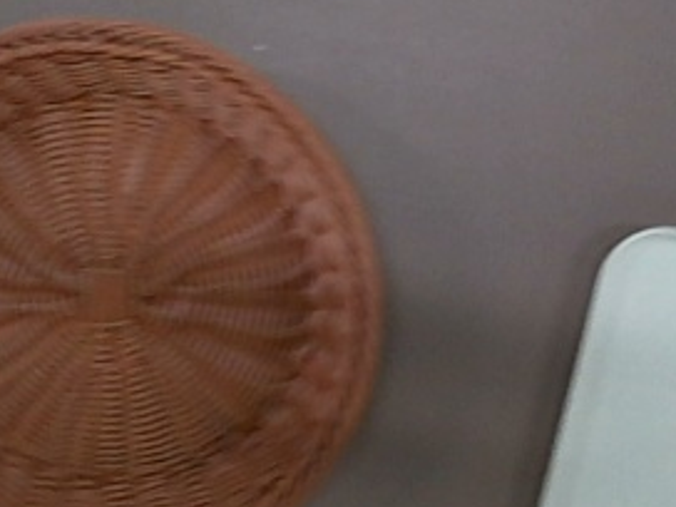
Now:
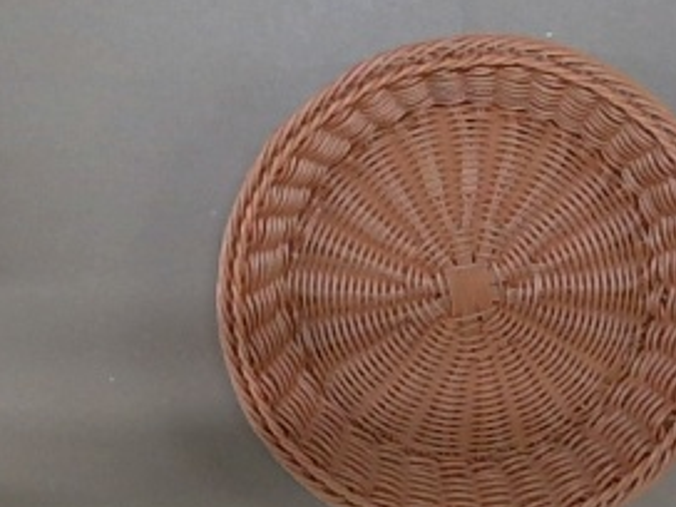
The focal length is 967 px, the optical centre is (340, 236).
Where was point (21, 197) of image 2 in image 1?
out of view
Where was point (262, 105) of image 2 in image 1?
out of view
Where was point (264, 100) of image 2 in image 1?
out of view
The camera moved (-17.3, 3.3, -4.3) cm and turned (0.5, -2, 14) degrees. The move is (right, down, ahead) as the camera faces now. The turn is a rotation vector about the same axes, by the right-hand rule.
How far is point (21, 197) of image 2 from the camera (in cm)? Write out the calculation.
Same point in image 1: out of view, so can't triangulate
Depth: about 59.5 cm
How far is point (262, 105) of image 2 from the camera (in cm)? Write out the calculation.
Same point in image 1: out of view, so can't triangulate
Depth: about 58.4 cm
